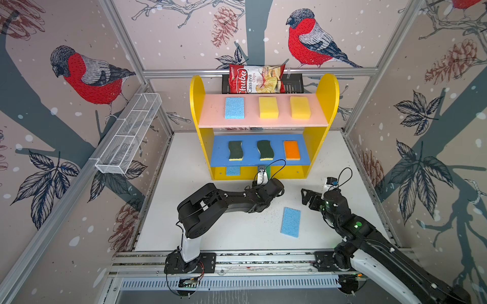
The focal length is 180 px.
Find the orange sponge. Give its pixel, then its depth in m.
(292, 148), 0.933 m
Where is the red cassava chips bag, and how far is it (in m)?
(243, 79), 0.890 m
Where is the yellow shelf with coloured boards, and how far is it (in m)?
(237, 134), 1.254 m
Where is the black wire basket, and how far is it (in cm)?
(291, 81), 94.4 cm
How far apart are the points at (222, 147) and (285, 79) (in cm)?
47.4
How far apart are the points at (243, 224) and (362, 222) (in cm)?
48.3
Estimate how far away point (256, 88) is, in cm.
89.6
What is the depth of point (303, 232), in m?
0.824
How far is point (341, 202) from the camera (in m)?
0.589
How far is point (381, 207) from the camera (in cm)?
94.9
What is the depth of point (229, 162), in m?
0.899
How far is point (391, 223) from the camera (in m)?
0.890
